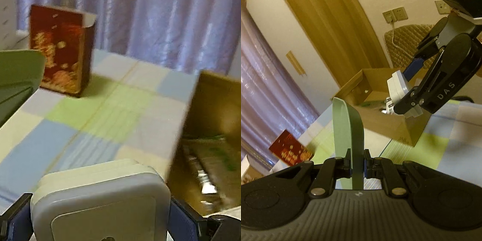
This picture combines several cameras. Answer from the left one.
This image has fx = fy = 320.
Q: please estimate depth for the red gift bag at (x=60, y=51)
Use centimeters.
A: Roughly 53.6 cm from the viewpoint.
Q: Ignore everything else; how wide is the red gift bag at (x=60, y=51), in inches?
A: roughly 4.3 in
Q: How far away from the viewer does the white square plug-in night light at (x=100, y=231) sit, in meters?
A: I'd say 0.123 m.
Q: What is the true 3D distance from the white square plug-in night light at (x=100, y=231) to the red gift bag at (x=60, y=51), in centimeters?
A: Roughly 45.2 cm.
